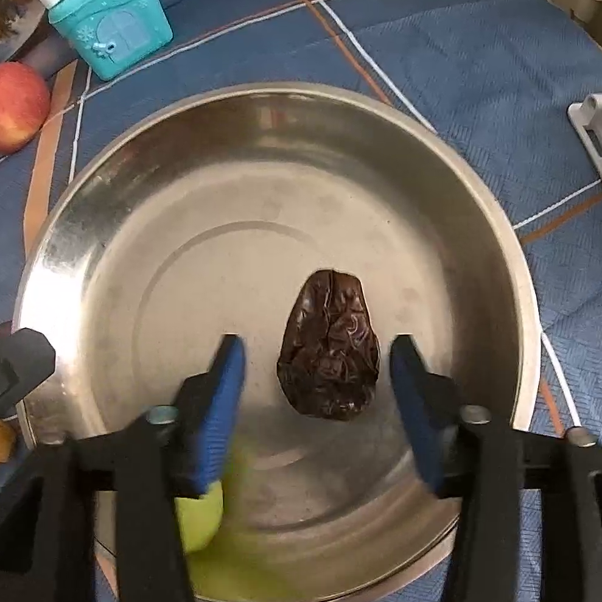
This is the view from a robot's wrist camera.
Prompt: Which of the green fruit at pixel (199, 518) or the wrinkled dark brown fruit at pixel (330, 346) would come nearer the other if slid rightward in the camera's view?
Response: the green fruit

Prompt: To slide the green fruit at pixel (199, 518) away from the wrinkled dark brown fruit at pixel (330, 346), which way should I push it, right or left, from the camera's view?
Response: left

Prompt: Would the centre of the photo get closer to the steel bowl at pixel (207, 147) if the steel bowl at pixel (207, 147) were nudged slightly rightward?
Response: yes

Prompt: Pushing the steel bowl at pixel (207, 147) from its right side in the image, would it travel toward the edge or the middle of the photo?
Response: the edge

